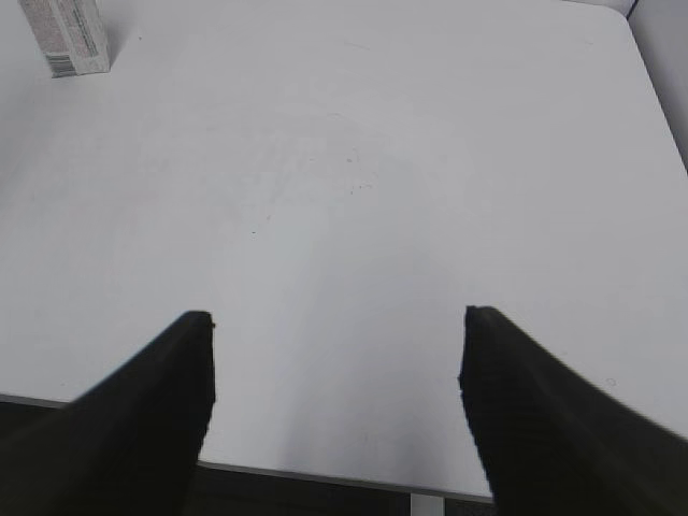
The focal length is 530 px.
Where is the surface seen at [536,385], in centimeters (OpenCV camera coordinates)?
(3.1, 2.4, 8.5)

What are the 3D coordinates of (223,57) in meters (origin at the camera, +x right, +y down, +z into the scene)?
(-0.128, -0.188, 0.550)

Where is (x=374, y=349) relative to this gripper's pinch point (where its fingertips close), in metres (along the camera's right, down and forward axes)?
(0.021, 0.052, 0.245)

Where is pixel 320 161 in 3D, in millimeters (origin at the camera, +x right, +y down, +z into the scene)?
(-23, -69, 471)

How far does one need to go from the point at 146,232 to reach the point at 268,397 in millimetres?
165

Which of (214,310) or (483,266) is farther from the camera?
(483,266)

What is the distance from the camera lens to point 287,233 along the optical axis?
42.1 centimetres

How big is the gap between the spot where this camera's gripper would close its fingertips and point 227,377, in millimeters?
248

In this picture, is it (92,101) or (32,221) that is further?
(92,101)

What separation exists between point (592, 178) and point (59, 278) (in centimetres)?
44.9

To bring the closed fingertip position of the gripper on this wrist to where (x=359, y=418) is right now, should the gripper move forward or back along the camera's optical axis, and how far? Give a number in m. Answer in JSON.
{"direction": "forward", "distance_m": 0.217}

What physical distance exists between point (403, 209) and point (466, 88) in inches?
7.16

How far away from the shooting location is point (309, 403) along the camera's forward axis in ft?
1.119

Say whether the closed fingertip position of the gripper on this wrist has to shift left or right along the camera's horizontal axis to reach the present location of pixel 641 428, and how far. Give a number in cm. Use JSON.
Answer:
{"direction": "right", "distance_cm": 4.2}

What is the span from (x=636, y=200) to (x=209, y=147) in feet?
1.252

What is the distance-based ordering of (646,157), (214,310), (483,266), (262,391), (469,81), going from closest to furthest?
(262,391)
(214,310)
(483,266)
(646,157)
(469,81)

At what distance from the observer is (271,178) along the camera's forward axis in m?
0.454

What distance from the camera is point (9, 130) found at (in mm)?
464

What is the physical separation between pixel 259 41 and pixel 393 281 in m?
0.325

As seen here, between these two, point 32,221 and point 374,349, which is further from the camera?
point 32,221

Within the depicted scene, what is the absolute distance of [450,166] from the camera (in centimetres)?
48.0

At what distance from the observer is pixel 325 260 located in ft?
1.338

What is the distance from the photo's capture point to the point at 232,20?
1.932 ft

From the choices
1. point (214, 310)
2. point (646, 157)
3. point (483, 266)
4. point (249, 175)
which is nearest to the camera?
point (214, 310)

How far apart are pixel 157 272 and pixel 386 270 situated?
6.73 inches

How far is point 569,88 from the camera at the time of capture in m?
0.560

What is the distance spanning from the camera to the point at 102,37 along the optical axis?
0.506 m
